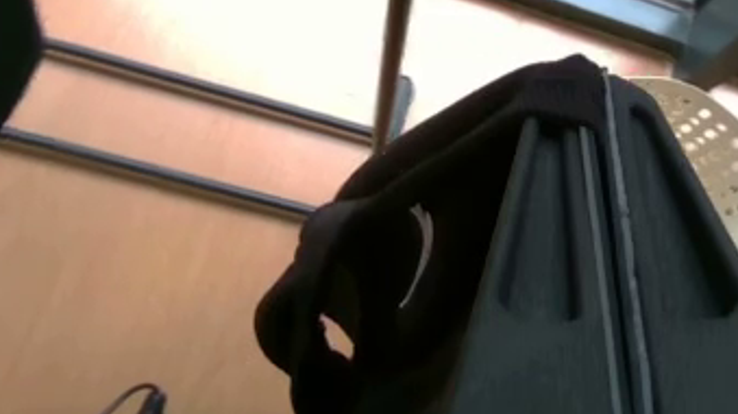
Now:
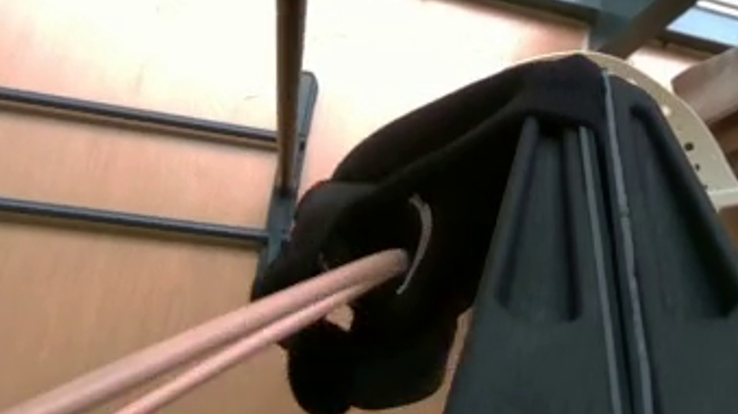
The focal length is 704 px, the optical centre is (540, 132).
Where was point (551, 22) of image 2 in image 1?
[638, 52]
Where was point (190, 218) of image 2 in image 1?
[289, 198]
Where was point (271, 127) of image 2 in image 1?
[367, 123]
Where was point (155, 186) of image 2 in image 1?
[263, 165]
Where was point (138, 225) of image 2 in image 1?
[244, 198]
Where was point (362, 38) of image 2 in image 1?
[460, 50]
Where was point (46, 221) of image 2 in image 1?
[169, 185]
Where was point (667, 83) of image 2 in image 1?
out of view
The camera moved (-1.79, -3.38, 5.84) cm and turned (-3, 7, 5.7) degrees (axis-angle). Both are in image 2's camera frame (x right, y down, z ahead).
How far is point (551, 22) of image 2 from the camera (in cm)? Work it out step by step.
Match in image 1: (638, 52)
Lens distortion: small
Without the rotation = (638, 52) rotated by (3, -7, -5.7) degrees = (542, 10)
Parallax in y = 10 - 22 = -12 px
Pixels from centre = 10 - 132 = -122 px
Depth = (focal length * move down - pixels from centre * move ahead) / parallax = (704 * (-3.38) - (-122) * 5.84) / (-12) = (-2379.52 - (-712.48)) / (-12) = -1667.04 / (-12) = 138.9 cm
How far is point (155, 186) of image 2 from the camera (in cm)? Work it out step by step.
Match in image 1: (263, 165)
Lens distortion: small
Without the rotation = (263, 165) rotated by (3, -7, -5.7) degrees = (162, 162)
Parallax in y = 162 - 186 = -24 px
Pixels from centre = 162 - 132 = 30 px
Depth = (focal length * move down - pixels from centre * move ahead) / parallax = (704 * (-3.38) - 30 * 5.84) / (-24) = (-2379.52 - 175.2) / (-24) = -2554.72 / (-24) = 106.4 cm
